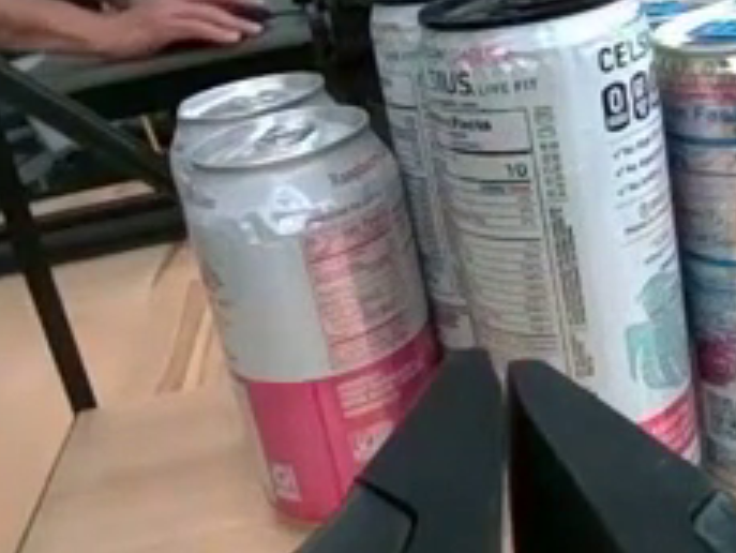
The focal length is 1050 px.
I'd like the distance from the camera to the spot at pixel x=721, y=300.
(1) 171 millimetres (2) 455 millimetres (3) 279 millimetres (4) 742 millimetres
3
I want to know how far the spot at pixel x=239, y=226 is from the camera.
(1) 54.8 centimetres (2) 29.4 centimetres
2
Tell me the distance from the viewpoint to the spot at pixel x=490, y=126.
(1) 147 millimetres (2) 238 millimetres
2
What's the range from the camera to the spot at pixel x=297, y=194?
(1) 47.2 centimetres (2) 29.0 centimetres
2
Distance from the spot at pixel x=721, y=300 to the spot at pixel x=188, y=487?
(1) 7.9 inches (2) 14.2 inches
1
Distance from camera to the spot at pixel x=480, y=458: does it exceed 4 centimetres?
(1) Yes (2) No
1
